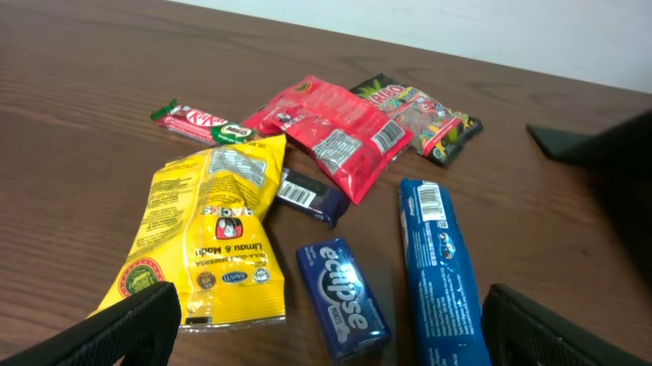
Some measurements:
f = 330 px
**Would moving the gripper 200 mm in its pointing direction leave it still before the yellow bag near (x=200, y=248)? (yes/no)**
No.

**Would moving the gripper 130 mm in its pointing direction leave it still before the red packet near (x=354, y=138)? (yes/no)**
Yes.

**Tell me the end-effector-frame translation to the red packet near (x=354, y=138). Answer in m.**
In the end effector's own frame, reaching the red packet near (x=354, y=138) takes a move of 0.02 m right, 0.03 m down and 0.23 m forward.

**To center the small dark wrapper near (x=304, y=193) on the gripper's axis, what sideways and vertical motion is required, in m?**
The gripper should go 0.02 m left and 0.06 m down.

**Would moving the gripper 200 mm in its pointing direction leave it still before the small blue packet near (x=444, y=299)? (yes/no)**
No.

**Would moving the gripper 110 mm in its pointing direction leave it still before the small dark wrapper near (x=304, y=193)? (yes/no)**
Yes.

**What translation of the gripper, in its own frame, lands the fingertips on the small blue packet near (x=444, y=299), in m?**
Measured from the fingertips in the gripper frame, the small blue packet near (x=444, y=299) lies 0.07 m right, 0.08 m down and 0.08 m forward.

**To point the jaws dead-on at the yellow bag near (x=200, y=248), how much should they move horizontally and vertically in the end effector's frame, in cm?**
Aligning the claw with the yellow bag near (x=200, y=248) in the end effector's frame takes 8 cm left and 5 cm down.

